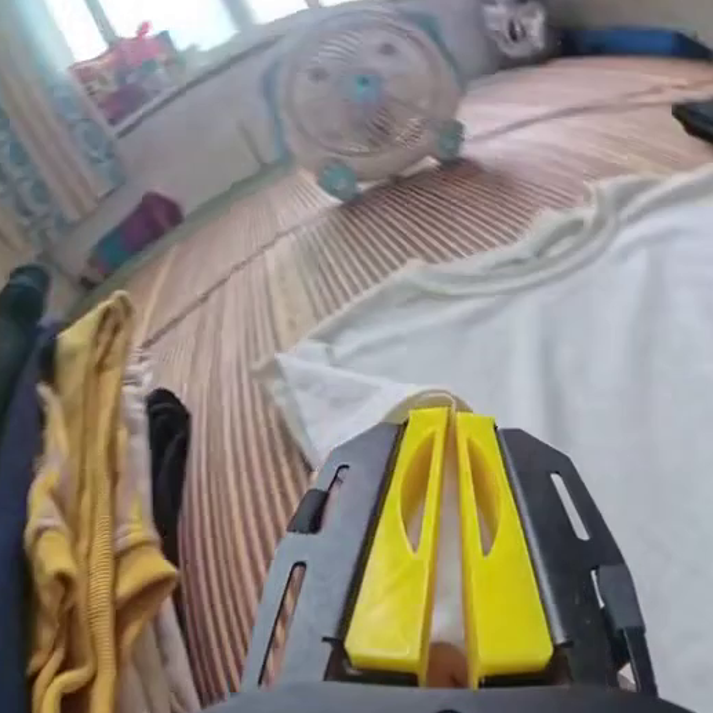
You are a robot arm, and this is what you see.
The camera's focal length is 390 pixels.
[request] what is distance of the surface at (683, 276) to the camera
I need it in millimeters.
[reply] 217 millimeters
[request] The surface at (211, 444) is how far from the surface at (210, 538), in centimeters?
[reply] 8.9 centimeters
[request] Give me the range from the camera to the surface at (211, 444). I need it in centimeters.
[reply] 32.2 centimeters
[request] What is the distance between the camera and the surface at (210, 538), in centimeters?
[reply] 25.3 centimeters
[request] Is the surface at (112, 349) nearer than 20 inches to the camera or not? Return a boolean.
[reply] true
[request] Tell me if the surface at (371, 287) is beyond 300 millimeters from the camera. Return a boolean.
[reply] true
